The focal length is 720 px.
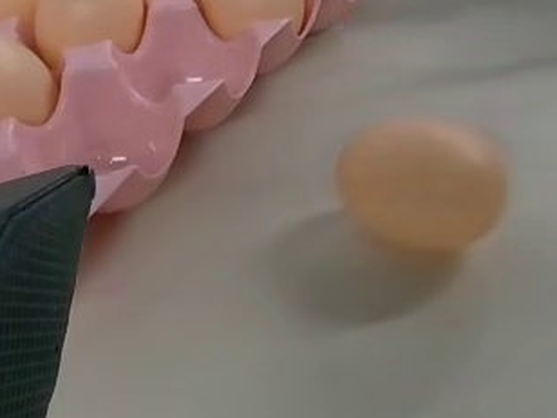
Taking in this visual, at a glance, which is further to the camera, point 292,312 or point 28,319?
point 292,312

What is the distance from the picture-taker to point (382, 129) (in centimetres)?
19.4

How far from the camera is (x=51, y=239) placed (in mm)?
86

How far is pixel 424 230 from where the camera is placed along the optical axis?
0.189m

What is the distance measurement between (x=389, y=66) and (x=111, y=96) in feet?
0.407

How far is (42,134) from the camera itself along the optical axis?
0.684ft

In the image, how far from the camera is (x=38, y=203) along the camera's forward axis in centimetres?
8.3

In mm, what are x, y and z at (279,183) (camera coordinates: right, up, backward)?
(0, 9, -241)

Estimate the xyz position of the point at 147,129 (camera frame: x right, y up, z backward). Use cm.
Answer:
(-3.9, 2.4, -21.2)

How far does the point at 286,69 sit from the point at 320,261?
11.0 centimetres

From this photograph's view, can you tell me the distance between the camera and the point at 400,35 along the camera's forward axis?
0.996ft

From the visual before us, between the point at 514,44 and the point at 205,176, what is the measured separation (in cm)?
14.3

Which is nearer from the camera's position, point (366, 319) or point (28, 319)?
point (28, 319)

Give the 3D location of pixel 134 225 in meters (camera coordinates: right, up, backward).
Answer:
(-0.046, -0.005, -0.231)

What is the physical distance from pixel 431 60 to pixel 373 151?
115 millimetres

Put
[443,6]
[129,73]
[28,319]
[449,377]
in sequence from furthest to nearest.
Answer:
[443,6], [129,73], [449,377], [28,319]

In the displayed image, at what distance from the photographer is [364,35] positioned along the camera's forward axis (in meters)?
0.306

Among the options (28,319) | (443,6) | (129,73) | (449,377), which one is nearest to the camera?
(28,319)

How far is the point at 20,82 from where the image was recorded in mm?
206

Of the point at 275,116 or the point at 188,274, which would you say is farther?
the point at 275,116

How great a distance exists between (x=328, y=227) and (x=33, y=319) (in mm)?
148

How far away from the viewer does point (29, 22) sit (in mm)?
254

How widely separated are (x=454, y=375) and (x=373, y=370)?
0.020 m
